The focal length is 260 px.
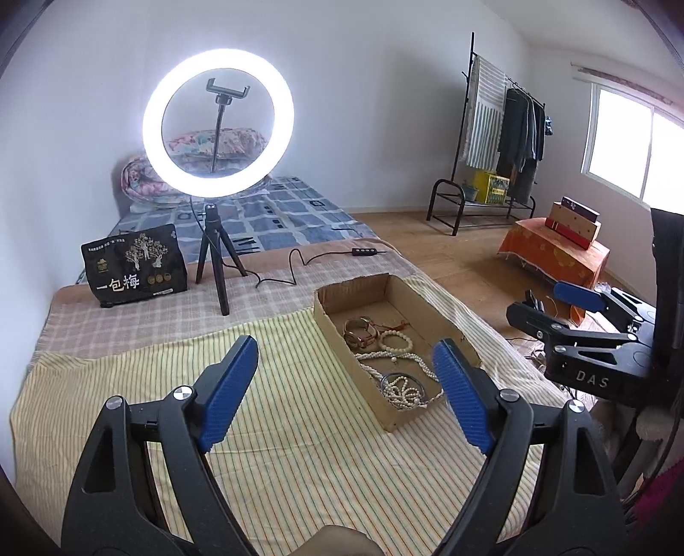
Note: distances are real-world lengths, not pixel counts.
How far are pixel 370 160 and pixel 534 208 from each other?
2032 mm

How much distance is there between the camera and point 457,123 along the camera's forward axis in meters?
1.920

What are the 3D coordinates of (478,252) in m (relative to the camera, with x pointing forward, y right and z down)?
(1.628, 0.924, -0.123)

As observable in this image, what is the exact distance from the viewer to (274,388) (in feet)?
1.080

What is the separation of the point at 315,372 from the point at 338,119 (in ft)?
5.422

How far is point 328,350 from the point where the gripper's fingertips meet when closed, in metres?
0.286

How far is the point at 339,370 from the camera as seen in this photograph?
368 mm

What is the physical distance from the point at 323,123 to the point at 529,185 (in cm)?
192.7

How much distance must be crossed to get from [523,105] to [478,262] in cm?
146.9

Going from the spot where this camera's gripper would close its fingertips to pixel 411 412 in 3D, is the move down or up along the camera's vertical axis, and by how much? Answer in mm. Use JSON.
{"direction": "down", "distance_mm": 131}

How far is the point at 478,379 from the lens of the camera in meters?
0.083

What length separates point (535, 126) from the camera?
5.043 ft

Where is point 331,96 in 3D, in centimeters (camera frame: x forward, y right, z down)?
(144.3, -7.1, -112.5)

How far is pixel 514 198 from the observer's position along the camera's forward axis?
6.806 ft

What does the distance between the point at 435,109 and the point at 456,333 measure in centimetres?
206.7

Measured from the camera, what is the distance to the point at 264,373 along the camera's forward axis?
0.350 meters

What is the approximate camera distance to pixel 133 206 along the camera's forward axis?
33.44 inches

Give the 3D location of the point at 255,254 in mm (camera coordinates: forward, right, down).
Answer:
(641, -220, -39)

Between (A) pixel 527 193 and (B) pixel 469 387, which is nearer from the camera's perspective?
(B) pixel 469 387

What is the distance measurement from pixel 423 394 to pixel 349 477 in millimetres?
157

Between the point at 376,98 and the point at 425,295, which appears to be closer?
the point at 425,295

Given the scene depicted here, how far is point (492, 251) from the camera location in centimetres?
168.8

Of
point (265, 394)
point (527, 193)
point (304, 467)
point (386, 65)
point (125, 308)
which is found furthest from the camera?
point (527, 193)

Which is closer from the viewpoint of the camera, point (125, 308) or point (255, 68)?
point (255, 68)

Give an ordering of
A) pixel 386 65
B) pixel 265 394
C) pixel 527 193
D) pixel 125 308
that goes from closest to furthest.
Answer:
pixel 265 394 < pixel 125 308 < pixel 386 65 < pixel 527 193

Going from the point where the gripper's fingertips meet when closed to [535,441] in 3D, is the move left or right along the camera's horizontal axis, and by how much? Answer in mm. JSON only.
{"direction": "right", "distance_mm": 63}

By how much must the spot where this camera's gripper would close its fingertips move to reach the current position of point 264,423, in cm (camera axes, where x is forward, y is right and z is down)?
(14.7, -9.8, 15.6)
